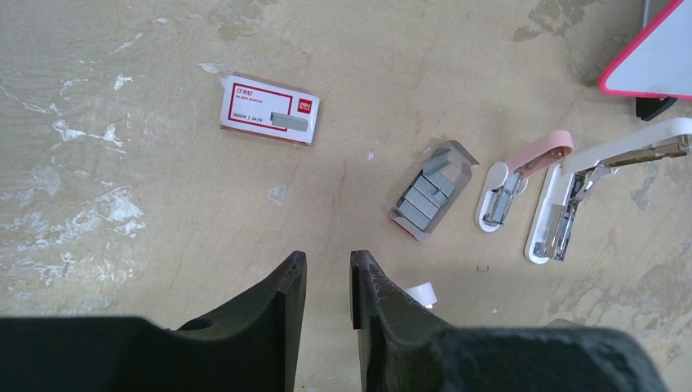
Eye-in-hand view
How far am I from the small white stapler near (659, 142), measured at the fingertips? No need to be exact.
The gap from the gripper tips to the small white stapler near (659, 142) is around 29 centimetres.
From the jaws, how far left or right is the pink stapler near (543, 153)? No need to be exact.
Taken left-right from the claw, the pink stapler near (543, 153) is located 17 centimetres to the right.
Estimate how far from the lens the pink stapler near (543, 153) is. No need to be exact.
The picture puts the pink stapler near (543, 153) at a depth of 29 centimetres.
